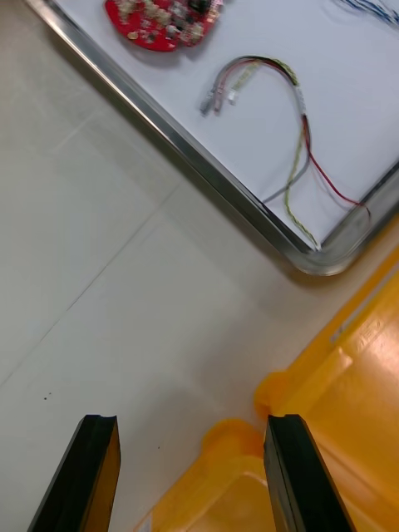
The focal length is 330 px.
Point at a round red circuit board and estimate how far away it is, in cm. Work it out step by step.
Pixel: (151, 25)
Edge pixels: (114, 25), (213, 25)
Size in pixels = 213 - 114 = 99 px
Actual size: about 8.0 cm
Distance = focal length * actual size / size in pixels = 330 * 8.0 / 99 = 26.7 cm
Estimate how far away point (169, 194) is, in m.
0.280
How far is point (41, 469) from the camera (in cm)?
28.9
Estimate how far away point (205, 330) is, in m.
0.288
